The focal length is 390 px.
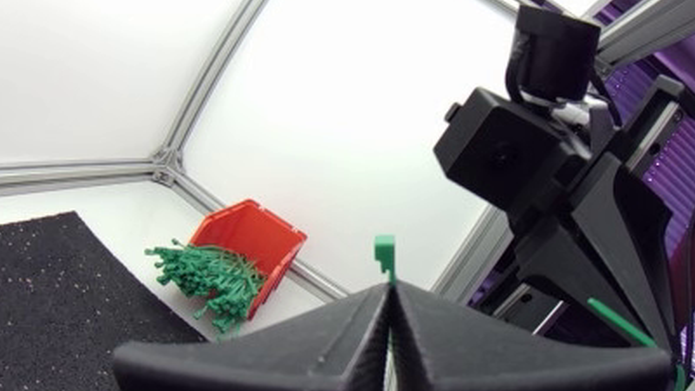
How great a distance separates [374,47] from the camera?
2.640ft

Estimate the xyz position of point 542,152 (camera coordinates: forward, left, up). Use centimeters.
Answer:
(17.1, -9.3, 2.1)

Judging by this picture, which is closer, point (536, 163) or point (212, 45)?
point (536, 163)

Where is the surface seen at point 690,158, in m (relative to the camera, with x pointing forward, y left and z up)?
(1.983, -2.388, 0.245)

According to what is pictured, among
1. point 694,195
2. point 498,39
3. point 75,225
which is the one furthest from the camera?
point 694,195

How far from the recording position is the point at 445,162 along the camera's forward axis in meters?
0.18

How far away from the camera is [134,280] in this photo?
0.52 meters

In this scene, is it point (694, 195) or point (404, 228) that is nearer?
point (404, 228)

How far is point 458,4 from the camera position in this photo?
2.491 feet

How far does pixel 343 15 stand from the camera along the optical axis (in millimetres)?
811

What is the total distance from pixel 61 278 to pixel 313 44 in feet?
2.23

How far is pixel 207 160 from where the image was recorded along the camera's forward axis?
909mm

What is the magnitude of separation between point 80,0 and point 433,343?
0.67m

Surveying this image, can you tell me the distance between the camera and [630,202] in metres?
0.14

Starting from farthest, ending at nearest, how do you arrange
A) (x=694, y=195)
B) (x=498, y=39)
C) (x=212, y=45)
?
1. (x=694, y=195)
2. (x=212, y=45)
3. (x=498, y=39)

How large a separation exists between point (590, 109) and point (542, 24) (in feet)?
0.21

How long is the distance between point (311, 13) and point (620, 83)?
7.445 ft

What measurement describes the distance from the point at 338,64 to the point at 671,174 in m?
2.55

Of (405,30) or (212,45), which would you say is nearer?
(405,30)

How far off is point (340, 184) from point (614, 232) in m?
0.73

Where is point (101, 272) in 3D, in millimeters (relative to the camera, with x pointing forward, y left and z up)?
(482, 357, -110)

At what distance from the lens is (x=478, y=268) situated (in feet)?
2.51

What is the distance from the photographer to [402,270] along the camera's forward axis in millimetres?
840
